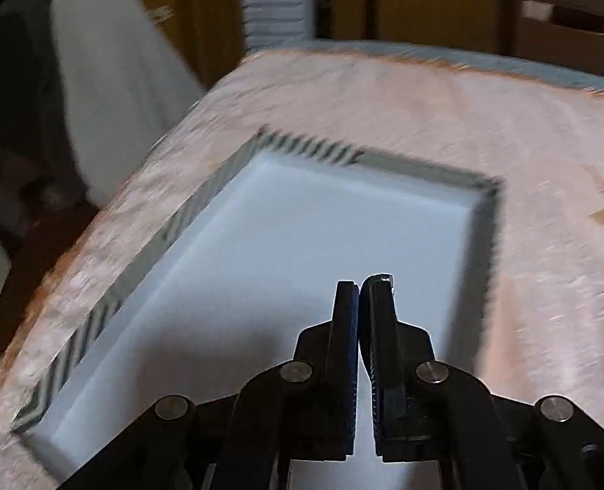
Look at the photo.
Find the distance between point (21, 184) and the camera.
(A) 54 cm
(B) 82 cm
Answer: (B) 82 cm
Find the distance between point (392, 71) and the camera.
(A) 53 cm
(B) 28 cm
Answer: (A) 53 cm
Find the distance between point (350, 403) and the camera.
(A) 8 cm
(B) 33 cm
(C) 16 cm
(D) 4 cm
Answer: (A) 8 cm
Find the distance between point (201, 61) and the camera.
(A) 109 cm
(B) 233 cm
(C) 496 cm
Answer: (A) 109 cm
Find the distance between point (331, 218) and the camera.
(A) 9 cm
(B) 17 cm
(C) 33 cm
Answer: (C) 33 cm
